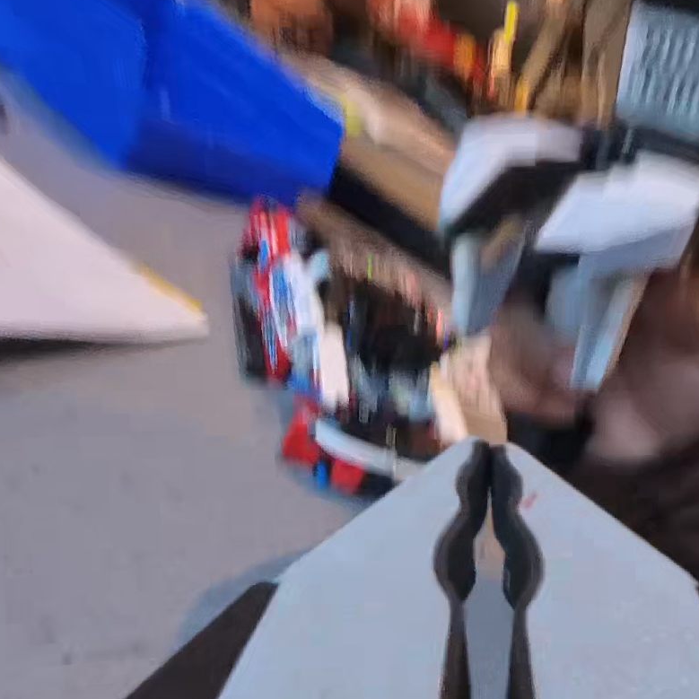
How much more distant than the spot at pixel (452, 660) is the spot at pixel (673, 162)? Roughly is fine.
approx. 165mm
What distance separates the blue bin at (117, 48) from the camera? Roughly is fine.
approx. 626mm
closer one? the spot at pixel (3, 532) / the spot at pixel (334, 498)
the spot at pixel (3, 532)
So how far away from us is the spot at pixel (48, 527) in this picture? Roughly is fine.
approx. 280mm
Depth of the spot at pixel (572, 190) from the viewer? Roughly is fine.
approx. 182mm
